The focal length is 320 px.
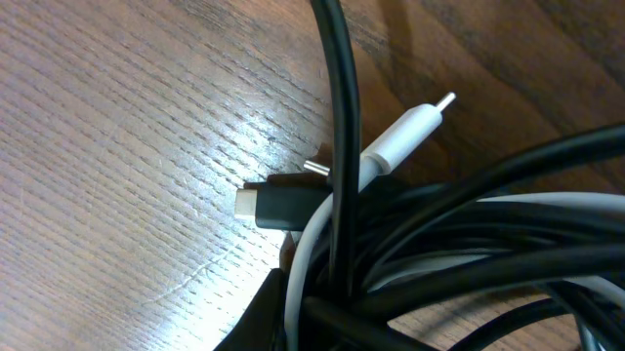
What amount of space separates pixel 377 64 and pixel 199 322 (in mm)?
102

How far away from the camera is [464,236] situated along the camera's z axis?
0.248ft

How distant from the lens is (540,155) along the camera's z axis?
62mm

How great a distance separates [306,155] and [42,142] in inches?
3.18

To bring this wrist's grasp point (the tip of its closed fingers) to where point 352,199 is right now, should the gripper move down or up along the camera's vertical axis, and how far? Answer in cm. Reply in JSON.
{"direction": "up", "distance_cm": 2.9}

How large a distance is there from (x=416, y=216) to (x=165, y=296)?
90 millimetres

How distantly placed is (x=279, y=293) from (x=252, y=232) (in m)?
0.028

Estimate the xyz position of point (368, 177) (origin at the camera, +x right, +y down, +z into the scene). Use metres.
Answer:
(0.012, 0.000, 0.074)

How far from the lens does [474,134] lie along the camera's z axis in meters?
0.075

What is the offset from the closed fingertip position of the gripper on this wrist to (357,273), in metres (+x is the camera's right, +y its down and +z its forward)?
(0.011, -0.010, -0.019)

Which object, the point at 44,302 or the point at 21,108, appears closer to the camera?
the point at 21,108

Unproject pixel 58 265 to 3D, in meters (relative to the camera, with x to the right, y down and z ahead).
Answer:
(-0.092, 0.032, 0.112)

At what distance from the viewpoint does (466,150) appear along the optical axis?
77 millimetres

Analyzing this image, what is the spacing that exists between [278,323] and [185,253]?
5.2 cm

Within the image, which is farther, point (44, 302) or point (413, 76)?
point (44, 302)

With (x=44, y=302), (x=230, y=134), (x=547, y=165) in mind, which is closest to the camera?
(x=547, y=165)

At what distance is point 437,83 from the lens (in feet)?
0.238

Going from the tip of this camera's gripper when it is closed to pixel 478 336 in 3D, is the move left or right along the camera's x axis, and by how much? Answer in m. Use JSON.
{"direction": "right", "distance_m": 0.048}

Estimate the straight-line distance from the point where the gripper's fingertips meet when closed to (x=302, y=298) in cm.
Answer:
2.3

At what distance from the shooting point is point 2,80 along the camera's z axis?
0.089 meters

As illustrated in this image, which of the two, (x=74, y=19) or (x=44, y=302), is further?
(x=44, y=302)

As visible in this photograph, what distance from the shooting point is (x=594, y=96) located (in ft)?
0.225

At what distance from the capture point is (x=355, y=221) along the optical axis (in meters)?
0.070

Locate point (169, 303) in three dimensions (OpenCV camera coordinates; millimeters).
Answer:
(-51, 45, 110)

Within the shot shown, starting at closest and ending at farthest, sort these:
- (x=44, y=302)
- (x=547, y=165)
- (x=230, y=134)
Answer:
1. (x=547, y=165)
2. (x=230, y=134)
3. (x=44, y=302)

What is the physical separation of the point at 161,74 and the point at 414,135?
0.065m

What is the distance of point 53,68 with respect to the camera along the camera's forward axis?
3.36 inches
